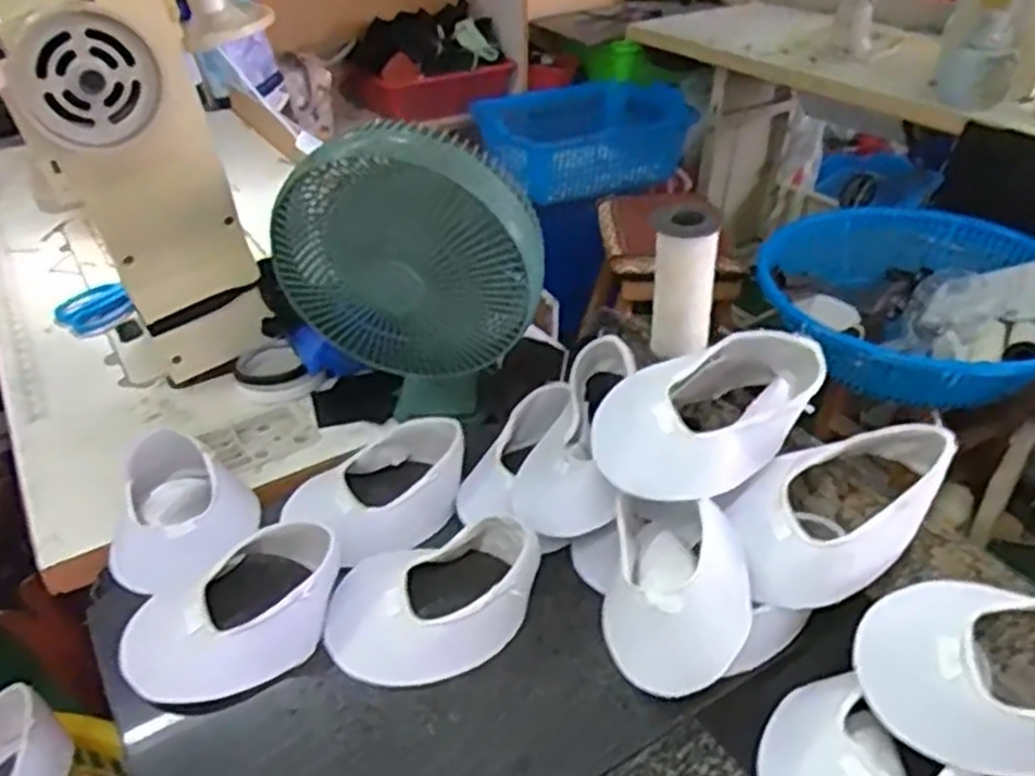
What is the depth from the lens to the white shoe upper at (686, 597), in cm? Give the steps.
Edge pixels: (673, 510), (673, 699)
Actual size parallel to the image plane ≈ 13.7 cm
Size in the image = 699 − 510 = 189 px
Focal length ≈ 800 px
Depth = focal length × actual size ÷ size in the image = 800 × 13.7 ÷ 189 = 58.0 cm
